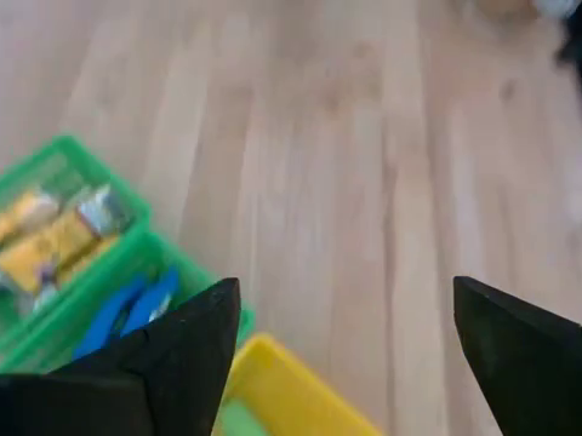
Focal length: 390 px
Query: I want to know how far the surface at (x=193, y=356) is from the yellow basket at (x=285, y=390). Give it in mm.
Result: 239
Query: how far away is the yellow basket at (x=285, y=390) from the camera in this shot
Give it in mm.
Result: 291
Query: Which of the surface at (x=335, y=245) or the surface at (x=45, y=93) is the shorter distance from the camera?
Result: surface at (x=335, y=245)
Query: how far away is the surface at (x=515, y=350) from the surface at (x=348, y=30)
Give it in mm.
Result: 462
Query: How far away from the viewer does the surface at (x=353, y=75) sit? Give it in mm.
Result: 437
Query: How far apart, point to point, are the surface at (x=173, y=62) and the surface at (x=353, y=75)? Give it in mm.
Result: 199
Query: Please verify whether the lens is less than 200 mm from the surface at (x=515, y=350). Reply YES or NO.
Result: YES
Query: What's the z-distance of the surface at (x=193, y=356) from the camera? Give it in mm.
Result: 75
